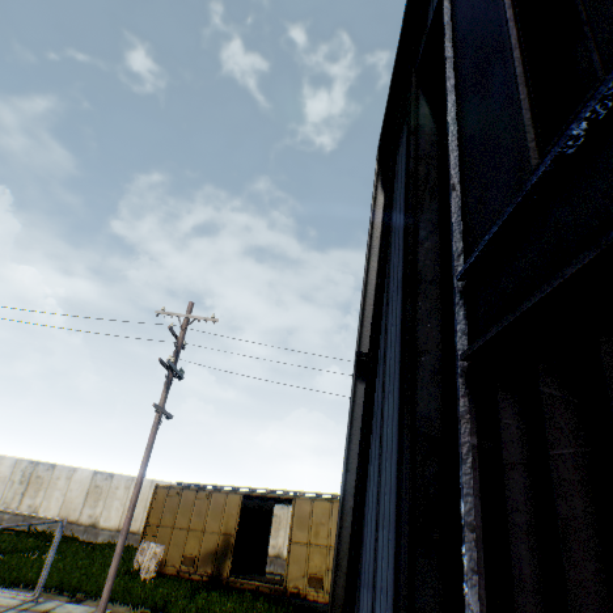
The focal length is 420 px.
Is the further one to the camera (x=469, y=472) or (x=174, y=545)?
(x=174, y=545)

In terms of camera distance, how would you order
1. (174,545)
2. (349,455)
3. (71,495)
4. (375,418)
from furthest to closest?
1. (71,495)
2. (174,545)
3. (349,455)
4. (375,418)

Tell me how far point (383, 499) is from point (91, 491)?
26061mm

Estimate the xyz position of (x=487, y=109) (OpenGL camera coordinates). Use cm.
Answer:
(153, 168, -340)

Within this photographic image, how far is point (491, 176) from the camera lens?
10.4ft

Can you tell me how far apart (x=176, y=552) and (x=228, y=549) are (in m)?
2.71

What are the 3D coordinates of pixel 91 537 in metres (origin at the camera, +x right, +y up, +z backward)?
(-12.51, -13.22, -25.70)

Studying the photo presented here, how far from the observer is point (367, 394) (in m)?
8.69

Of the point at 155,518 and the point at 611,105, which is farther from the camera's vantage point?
the point at 155,518

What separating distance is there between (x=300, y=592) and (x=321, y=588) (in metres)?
0.86

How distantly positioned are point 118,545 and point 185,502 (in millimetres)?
8654

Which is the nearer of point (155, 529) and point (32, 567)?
point (32, 567)

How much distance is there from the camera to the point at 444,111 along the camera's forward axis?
6.96m

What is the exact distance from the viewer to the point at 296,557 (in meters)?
17.8

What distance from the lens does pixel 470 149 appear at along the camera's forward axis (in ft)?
12.2

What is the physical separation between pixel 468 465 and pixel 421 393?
2.23 metres

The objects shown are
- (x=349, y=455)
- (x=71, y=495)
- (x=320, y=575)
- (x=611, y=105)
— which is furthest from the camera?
(x=71, y=495)

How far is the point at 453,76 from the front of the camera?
4559 mm

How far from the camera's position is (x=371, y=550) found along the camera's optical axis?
6819 millimetres

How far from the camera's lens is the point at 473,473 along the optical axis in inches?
116

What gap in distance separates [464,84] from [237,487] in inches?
859

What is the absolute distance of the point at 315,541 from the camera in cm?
1781

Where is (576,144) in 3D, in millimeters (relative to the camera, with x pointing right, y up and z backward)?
(1387, 838, -2085)
